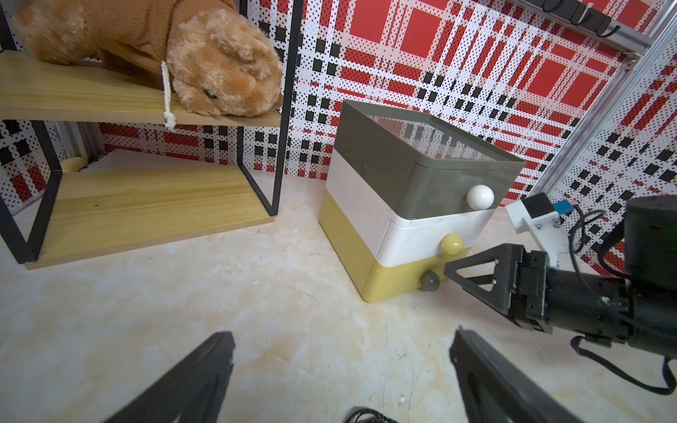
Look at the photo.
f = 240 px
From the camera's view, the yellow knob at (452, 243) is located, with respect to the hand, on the right.
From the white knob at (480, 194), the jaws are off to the left as seen in the photo.
